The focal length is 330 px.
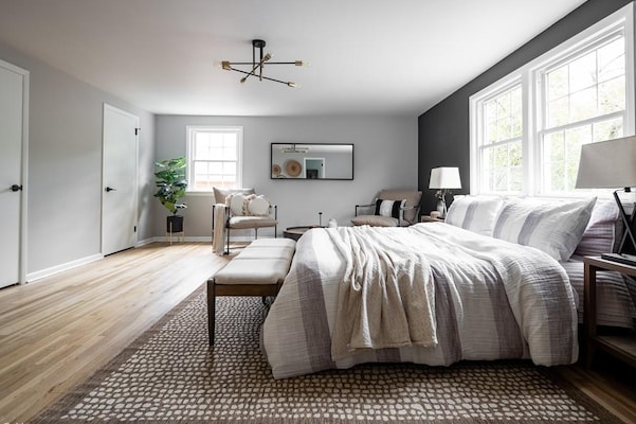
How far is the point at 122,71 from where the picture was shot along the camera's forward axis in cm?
404

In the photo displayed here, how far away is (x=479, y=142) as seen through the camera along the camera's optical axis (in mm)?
4129

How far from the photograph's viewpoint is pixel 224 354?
1922mm

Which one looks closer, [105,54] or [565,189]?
[565,189]

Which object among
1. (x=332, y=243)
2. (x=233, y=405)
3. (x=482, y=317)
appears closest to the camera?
(x=233, y=405)

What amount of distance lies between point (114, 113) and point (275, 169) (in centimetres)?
268

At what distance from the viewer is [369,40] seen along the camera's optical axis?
318 centimetres

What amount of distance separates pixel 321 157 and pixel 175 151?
9.13ft

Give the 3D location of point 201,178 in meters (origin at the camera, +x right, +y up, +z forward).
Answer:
(-2.25, 0.64, 6.44)

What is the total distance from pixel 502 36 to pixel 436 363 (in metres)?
2.96

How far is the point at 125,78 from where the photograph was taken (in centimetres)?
431

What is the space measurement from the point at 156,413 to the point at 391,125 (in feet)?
19.6

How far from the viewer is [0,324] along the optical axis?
233 centimetres

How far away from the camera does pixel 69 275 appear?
12.3ft

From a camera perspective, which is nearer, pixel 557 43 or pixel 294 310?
pixel 294 310

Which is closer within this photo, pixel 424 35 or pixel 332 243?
pixel 332 243

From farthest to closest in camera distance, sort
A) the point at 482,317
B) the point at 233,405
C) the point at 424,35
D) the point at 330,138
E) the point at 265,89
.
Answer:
the point at 330,138 > the point at 265,89 > the point at 424,35 > the point at 482,317 > the point at 233,405

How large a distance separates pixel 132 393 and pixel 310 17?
113 inches

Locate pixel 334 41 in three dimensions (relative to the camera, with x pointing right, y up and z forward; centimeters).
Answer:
(16, 163, 321)

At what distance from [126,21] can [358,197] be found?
4.50m

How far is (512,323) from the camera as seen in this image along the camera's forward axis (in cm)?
174

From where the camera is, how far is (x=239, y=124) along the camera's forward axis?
6357 mm

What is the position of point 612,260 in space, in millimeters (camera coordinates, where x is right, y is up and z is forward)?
(1485, -243, 1662)
